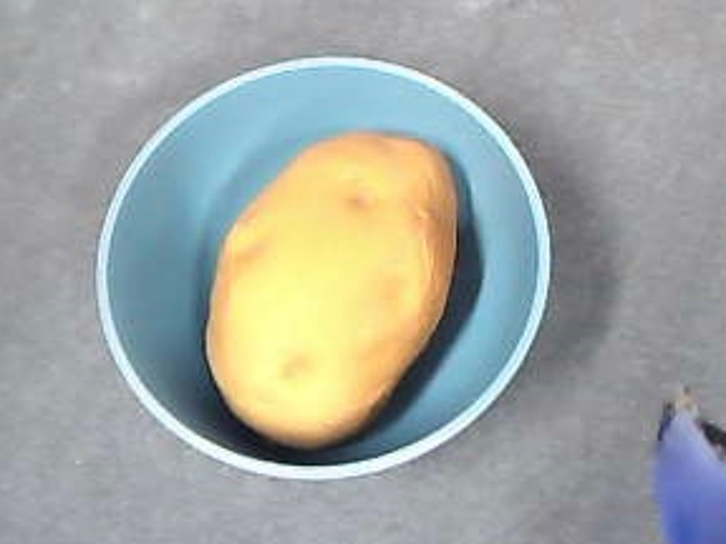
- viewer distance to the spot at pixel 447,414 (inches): 11.9
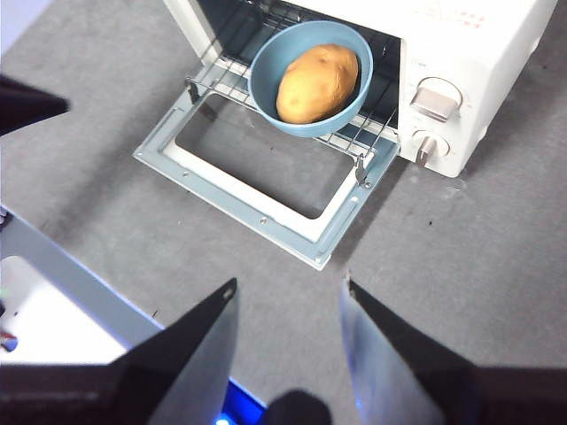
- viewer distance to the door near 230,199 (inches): 18.4
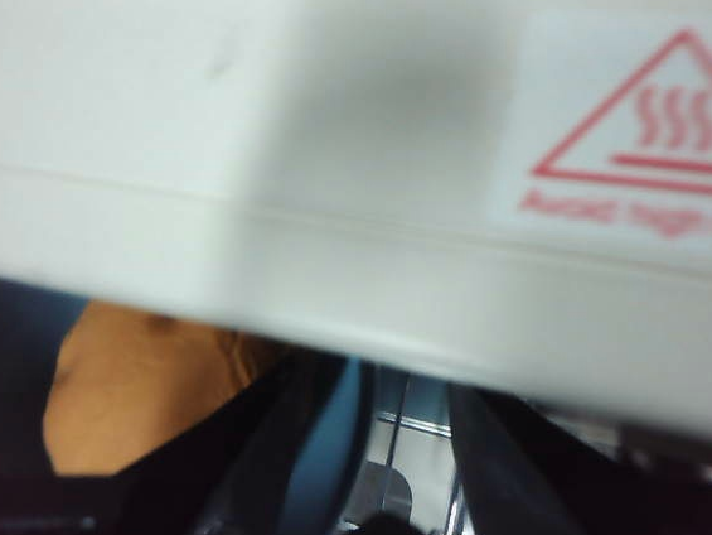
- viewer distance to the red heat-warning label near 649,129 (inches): 2.1
